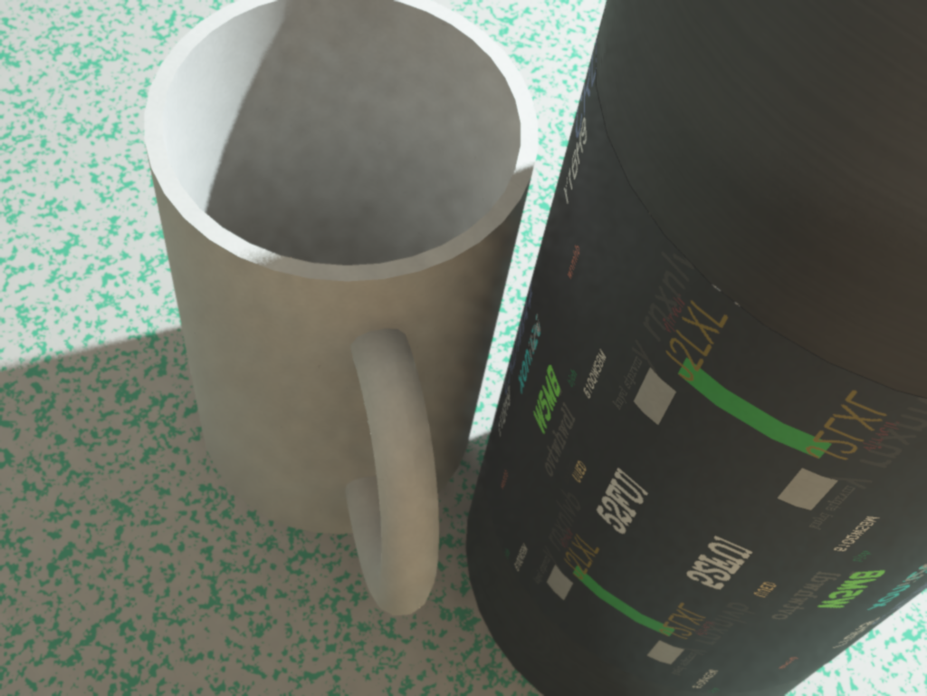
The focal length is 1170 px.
Relative to the camera, the mug seen at <341, 185> sits at a depth of 0.264 m.
Relative to the camera, the spot at <837, 169> sits at a depth of 0.106 m.
Relative to the camera, the spot at <898, 602> sits at a depth of 0.187 m.
Relative to the camera, the spot at <249, 195> sits at a depth of 0.253 m.
Relative to the camera, the spot at <424, 496> sits at a depth of 0.190 m.
Relative to the camera, the spot at <487, 318> sits at a depth of 0.222 m.
Given the spot at <269, 496> and the spot at <609, 611>, the farther one from the lens is the spot at <269, 496>.
